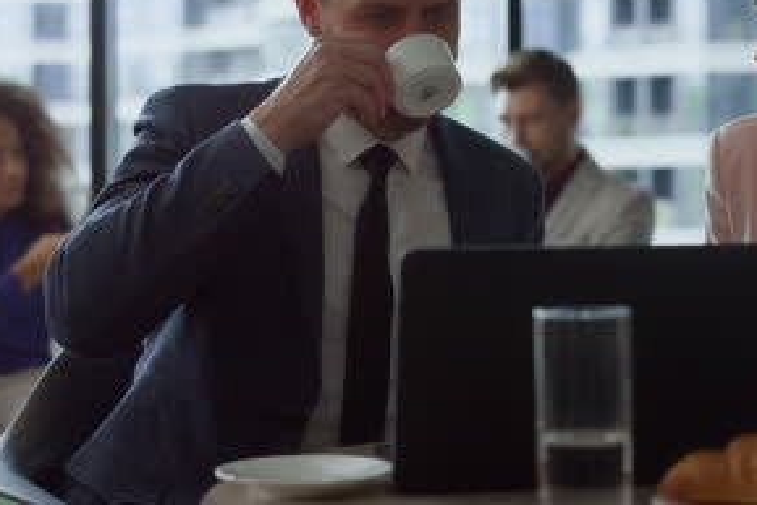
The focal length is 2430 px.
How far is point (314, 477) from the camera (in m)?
1.93
